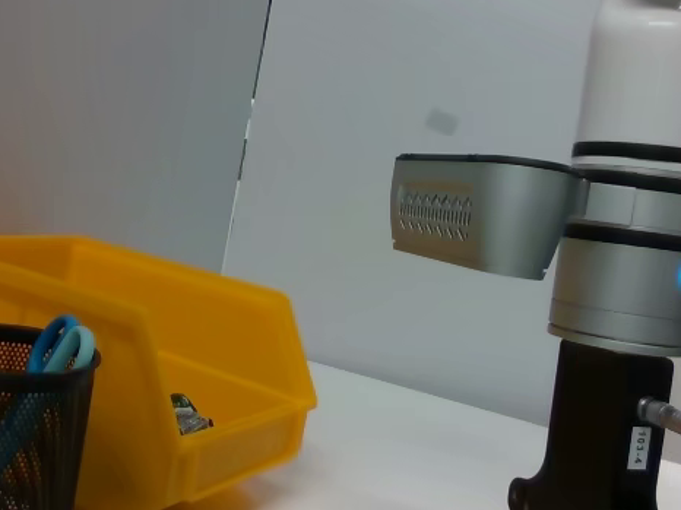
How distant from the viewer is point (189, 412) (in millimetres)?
495

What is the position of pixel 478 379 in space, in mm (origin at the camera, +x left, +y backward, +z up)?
(-132, -870, -119)

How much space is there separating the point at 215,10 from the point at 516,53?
282 millimetres

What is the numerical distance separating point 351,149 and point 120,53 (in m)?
0.283

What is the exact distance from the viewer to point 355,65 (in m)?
0.878

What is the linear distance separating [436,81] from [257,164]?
198 millimetres

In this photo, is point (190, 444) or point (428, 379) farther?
point (428, 379)

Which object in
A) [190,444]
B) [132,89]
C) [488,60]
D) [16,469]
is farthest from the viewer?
[488,60]

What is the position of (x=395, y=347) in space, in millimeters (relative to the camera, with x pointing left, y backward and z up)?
(-54, -890, -91)

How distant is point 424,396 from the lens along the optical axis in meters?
0.860

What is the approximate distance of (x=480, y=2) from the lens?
33.25 inches

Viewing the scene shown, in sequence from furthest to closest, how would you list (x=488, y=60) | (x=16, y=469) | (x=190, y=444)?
(x=488, y=60) > (x=190, y=444) > (x=16, y=469)

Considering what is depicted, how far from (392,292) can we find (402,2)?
284 mm

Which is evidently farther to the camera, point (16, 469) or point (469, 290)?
point (469, 290)

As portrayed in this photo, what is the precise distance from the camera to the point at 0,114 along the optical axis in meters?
0.568

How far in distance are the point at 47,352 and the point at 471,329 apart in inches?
20.72

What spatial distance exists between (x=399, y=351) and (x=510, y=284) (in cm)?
12.7

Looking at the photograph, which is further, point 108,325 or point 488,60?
point 488,60

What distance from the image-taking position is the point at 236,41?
0.845m

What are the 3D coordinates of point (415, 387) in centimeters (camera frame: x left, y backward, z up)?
(-7.4, -88.6, -13.1)

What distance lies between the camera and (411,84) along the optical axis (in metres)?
0.866

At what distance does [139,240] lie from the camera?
2.491ft

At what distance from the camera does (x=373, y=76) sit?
87.5 cm
